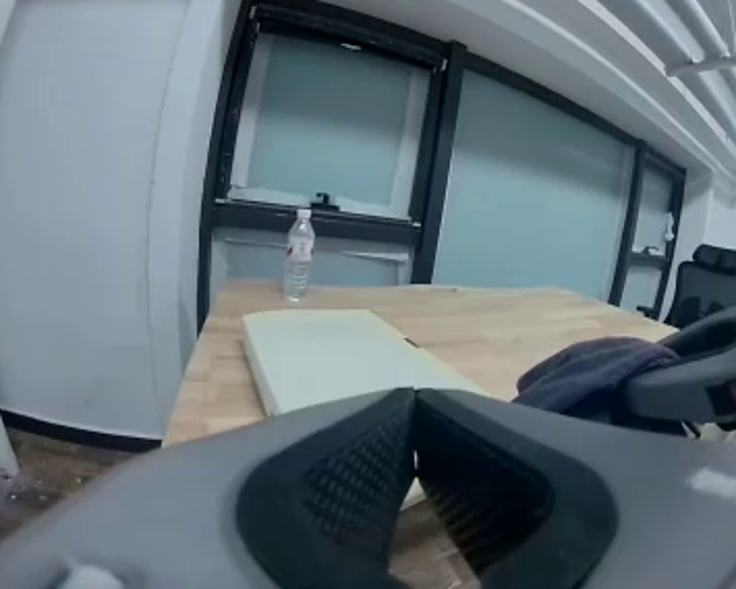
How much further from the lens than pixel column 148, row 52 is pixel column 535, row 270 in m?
1.03
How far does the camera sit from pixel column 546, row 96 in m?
1.33
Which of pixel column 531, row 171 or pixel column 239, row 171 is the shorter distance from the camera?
pixel column 239, row 171
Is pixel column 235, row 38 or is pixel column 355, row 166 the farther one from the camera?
pixel column 355, row 166
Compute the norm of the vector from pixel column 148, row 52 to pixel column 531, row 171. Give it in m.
1.78
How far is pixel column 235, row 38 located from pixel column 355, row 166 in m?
0.70
